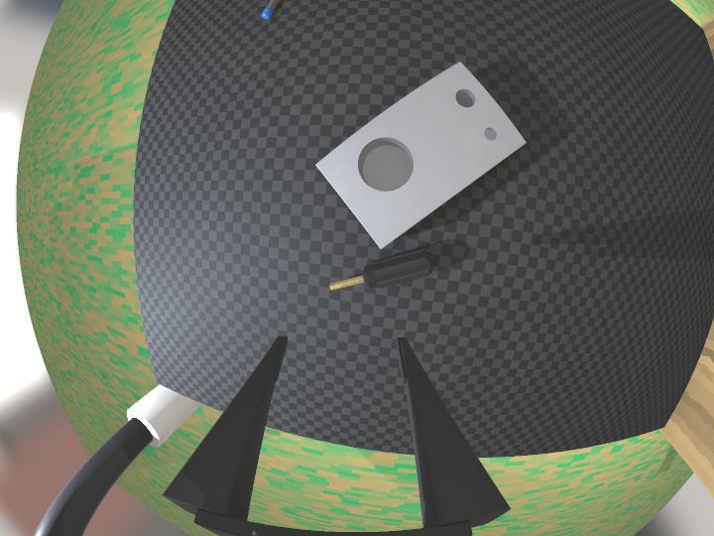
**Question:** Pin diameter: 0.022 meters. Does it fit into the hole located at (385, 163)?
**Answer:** yes

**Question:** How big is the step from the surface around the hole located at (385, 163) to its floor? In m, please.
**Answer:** approx. 0.026 meters

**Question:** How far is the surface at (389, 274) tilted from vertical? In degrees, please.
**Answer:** approx. 84 deg

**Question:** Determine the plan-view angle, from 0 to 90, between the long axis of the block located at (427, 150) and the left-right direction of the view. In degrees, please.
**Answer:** approx. 38 deg

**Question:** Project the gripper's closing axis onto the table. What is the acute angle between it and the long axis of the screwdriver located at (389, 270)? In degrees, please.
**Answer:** approx. 18 deg

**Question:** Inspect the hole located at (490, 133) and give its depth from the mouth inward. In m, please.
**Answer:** approx. 0.005 meters

